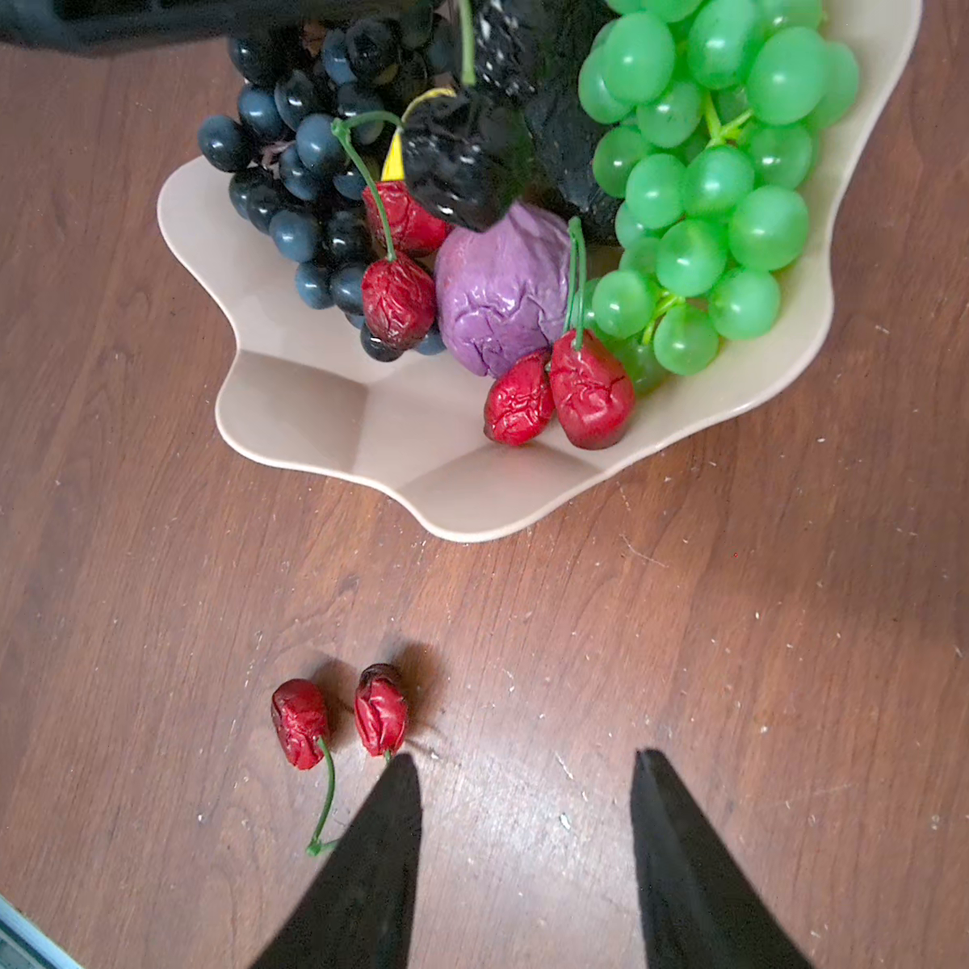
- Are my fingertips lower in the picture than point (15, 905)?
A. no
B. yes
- A
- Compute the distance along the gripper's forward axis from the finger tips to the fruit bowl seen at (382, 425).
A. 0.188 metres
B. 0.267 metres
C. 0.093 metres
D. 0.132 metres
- D
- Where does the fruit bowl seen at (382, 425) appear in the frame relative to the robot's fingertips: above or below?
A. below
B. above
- B
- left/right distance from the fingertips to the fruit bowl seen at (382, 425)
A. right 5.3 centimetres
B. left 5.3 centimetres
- B
